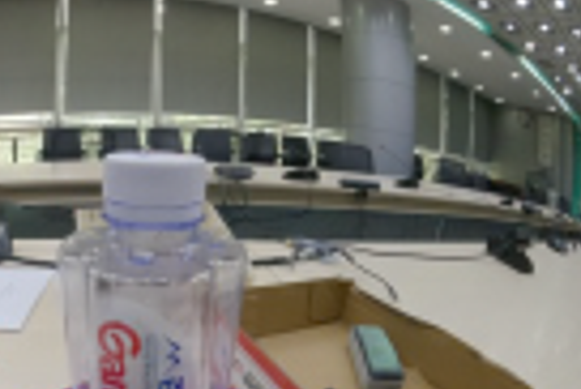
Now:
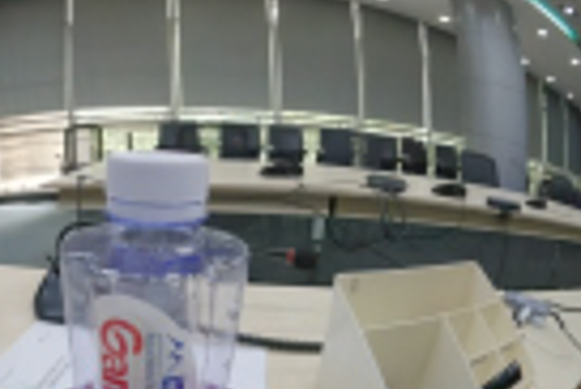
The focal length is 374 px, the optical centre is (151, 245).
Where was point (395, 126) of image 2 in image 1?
[276, 123]
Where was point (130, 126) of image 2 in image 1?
[16, 132]
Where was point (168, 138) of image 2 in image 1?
[50, 143]
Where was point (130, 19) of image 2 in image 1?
[22, 28]
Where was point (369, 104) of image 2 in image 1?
[250, 104]
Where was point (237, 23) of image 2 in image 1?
[123, 31]
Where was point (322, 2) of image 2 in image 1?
[210, 9]
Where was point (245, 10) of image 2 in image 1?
[133, 18]
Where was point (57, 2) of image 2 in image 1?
out of view
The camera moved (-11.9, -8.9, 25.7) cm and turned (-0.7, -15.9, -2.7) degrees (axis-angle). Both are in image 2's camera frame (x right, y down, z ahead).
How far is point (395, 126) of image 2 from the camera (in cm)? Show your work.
Match in image 1: (276, 123)
Lens distortion: too large to triangulate
Depth ≈ 455.7 cm
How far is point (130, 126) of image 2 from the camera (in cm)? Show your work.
Match in image 1: (16, 132)
Lens distortion: too large to triangulate
Depth ≈ 480.2 cm
